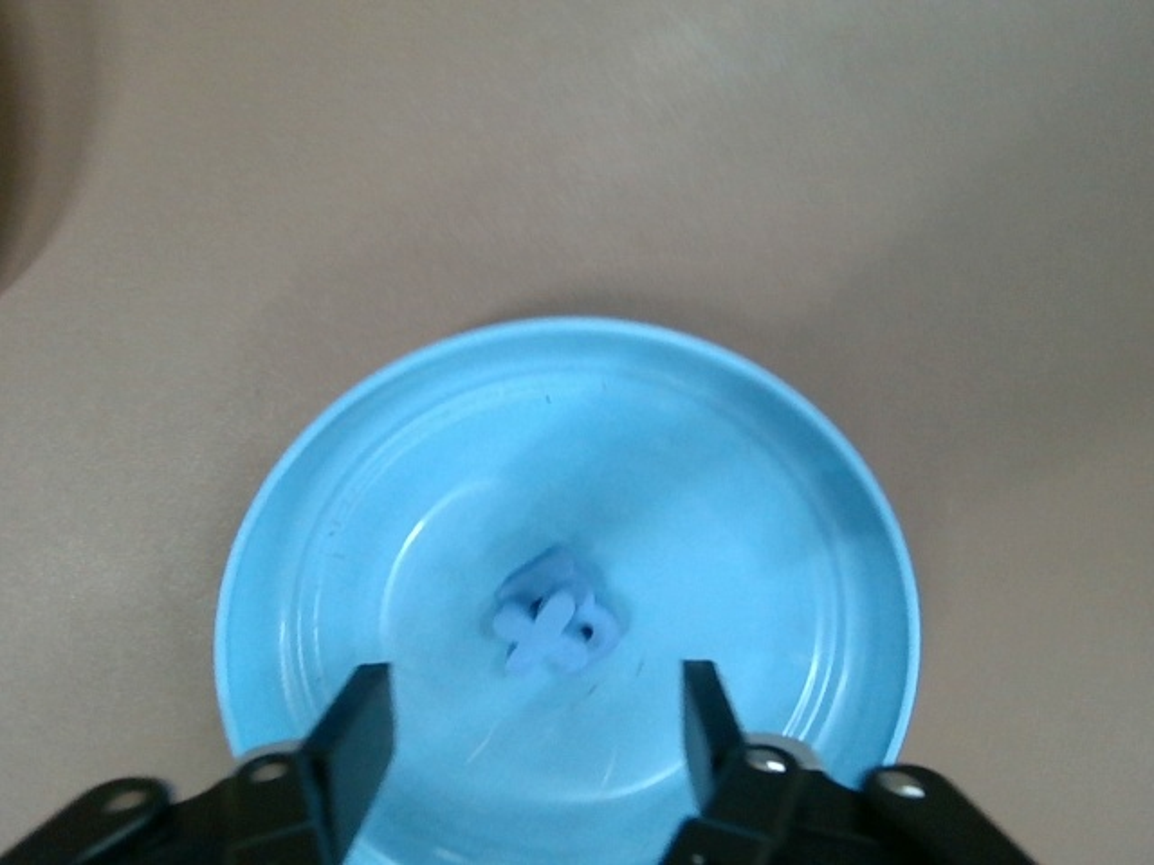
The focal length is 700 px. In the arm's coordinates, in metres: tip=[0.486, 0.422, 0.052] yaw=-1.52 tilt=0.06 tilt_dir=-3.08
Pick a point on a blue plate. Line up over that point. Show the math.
Blue plate: at (734, 536)
Going straight down, the gripper lands at: (542, 613)
Gap right in the image ≈ 0.058 m
Gap up in the image ≈ 0.020 m
Image right, in the arm's axes = (cos(yaw), sin(yaw)) = (cos(-1.52), sin(-1.52)) = (0.051, -0.999)
Image up, in the arm's axes = (-sin(yaw), cos(yaw)) = (0.999, 0.051)
Move = gap right × image right + gap up × image up = 0.058 × (0.051, -0.999) + 0.020 × (0.999, 0.051) = (0.023, -0.057) m
New position = tip + move = (0.486, 0.422) + (0.023, -0.057) = (0.509, 0.365) m
Distance to move = √(0.023² + (-0.057)²) = 0.061 m
Lined up already (within 0.02 m)? 0.061 ≥ 0.02, so no
